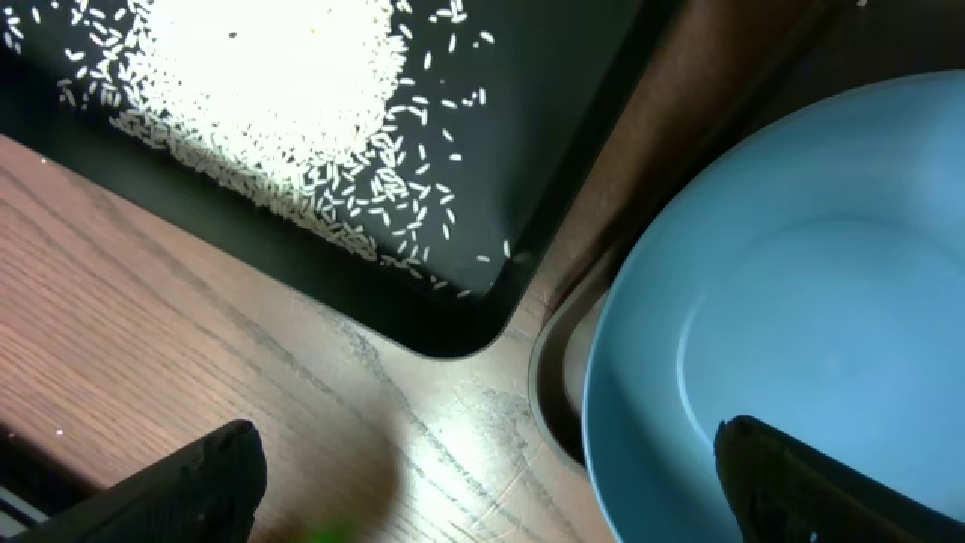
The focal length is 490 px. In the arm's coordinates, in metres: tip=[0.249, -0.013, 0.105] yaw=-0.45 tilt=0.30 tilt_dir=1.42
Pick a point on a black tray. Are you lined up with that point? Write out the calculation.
Black tray: pixel (561, 67)
Going straight down, the gripper lands at: (503, 328)
Gap right in the image ≈ 0.019 m
Gap up in the image ≈ 0.095 m
Image right, in the arm's axes = (cos(yaw), sin(yaw)) = (cos(-0.45), sin(-0.45)) = (0.900, -0.435)
Image up, in the arm's axes = (-sin(yaw), cos(yaw)) = (0.435, 0.900)
Move = gap right · image right + gap up · image up = 0.019 · (0.900, -0.435) + 0.095 · (0.435, 0.900) = (0.058, 0.077) m
Target = tip + move = (0.249, -0.013) + (0.058, 0.077) = (0.307, 0.064) m
Distance to move = √(0.058² + 0.077²) = 0.096 m
Lined up (within 0.02 m)? 0.096 ≥ 0.02, so no
